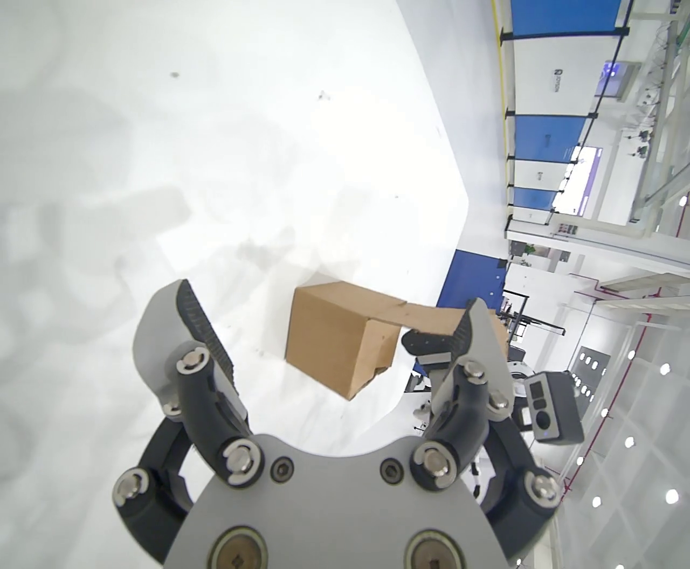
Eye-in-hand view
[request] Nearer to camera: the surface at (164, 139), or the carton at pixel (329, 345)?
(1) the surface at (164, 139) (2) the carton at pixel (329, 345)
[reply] 1
